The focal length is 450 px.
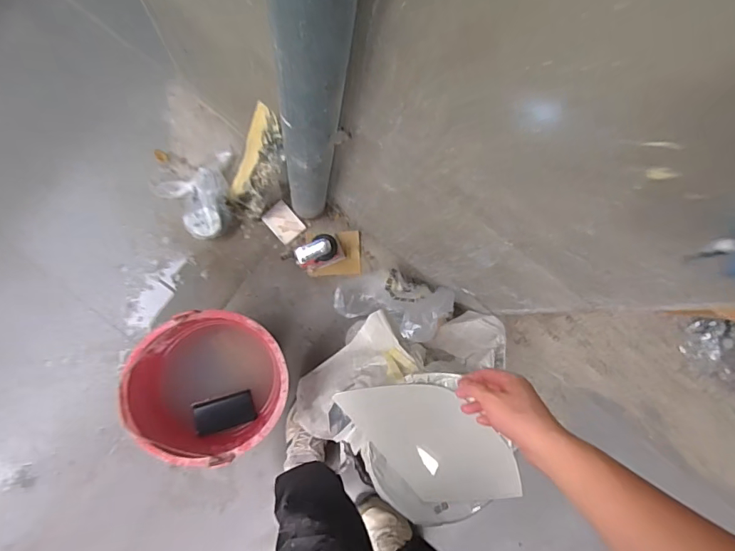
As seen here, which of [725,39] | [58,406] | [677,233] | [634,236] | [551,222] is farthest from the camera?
[58,406]

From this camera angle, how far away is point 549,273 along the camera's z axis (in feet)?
2.252

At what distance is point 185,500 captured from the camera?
1.083m

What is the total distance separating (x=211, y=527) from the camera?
108.4 cm

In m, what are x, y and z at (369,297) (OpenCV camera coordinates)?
(0.001, 0.053, 1.065)

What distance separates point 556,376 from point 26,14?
5.286 ft

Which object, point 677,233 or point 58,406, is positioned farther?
point 58,406

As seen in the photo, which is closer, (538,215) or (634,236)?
(634,236)

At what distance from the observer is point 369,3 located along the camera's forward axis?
430 mm

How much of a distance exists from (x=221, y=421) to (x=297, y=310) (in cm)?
31.4

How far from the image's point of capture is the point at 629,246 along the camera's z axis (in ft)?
1.640

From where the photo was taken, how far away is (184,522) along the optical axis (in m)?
1.090

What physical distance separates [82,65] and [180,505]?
1.168m

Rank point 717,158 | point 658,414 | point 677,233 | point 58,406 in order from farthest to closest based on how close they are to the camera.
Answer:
point 658,414, point 58,406, point 677,233, point 717,158

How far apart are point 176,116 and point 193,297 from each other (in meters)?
0.465

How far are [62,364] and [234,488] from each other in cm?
52.7

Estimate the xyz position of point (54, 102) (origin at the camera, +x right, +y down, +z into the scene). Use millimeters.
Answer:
(-826, -457, 1130)

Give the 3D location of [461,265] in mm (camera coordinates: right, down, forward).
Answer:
(180, -20, 894)

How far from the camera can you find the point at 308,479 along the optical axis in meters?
0.910

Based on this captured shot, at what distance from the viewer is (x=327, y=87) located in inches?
19.68

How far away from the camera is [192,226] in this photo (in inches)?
41.11

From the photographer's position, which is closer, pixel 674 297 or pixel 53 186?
pixel 674 297

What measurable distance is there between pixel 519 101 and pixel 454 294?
639mm
